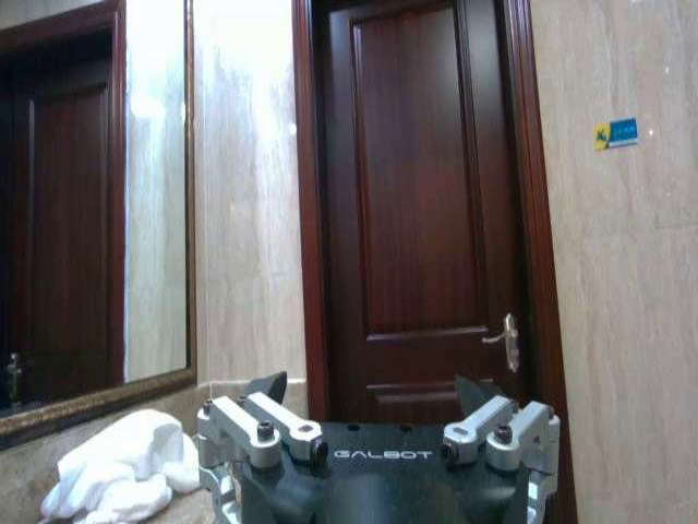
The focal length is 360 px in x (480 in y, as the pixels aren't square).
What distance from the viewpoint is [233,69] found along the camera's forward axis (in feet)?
4.52

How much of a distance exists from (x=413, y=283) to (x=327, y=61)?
0.74 meters

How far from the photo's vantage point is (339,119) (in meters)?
1.37

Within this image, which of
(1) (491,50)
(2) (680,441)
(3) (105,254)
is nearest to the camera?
(2) (680,441)

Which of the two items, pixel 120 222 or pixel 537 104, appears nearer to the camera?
pixel 537 104

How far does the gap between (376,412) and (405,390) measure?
0.12 metres

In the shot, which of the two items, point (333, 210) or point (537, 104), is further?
point (333, 210)

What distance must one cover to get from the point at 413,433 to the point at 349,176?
1246 mm

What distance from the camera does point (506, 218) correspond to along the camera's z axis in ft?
4.01

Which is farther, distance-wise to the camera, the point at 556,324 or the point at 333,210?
the point at 333,210

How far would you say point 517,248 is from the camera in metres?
1.20

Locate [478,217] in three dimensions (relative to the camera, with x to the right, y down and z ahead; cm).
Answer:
(44.7, -12.2, 124.4)

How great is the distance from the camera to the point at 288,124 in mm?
1317

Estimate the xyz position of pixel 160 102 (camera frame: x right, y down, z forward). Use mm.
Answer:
(-758, -484, 1413)

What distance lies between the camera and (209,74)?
4.575 ft

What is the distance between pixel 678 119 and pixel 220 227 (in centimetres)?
152.4

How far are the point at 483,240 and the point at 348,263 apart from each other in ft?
1.59

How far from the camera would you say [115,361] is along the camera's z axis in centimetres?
133.9

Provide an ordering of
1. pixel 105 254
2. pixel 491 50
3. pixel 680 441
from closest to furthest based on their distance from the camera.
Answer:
pixel 680 441, pixel 491 50, pixel 105 254

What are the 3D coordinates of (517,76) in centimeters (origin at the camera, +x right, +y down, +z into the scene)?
(54.7, -46.1, 115.9)

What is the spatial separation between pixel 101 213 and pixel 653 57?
2.08 meters

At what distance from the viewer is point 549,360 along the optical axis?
106.1 centimetres

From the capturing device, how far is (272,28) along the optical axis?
53.53 inches
